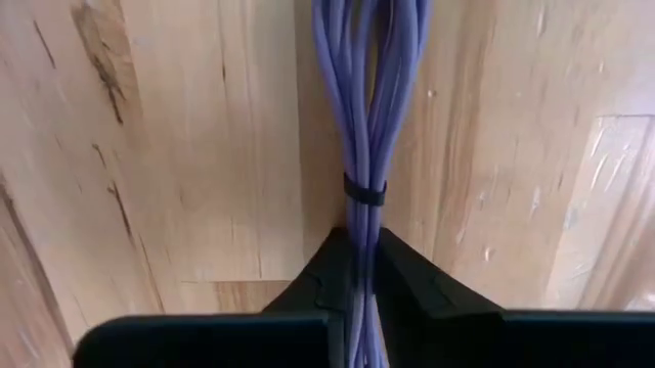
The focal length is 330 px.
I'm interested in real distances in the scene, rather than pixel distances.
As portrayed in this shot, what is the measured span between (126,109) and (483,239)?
0.112m

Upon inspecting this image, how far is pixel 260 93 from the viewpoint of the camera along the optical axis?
87 mm

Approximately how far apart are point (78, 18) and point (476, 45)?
99 millimetres

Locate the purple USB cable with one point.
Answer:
(365, 122)

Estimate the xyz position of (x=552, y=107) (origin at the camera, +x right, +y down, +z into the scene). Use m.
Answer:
(0.063, -0.022, 0.094)

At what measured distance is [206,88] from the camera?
86 mm

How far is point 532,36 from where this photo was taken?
8.6cm

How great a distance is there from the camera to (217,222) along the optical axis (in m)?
0.100

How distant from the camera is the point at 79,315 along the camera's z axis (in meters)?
0.108

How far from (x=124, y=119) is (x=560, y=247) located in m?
0.140

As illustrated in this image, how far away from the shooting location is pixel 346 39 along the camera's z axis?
7.9cm

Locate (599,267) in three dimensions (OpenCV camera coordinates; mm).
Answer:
(94, 29, 115)

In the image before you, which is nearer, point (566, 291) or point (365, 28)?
point (365, 28)

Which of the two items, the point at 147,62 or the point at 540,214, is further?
the point at 540,214

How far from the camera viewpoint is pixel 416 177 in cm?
9.9

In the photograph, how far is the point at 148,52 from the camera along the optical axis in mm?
82

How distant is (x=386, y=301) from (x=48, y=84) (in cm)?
10.1
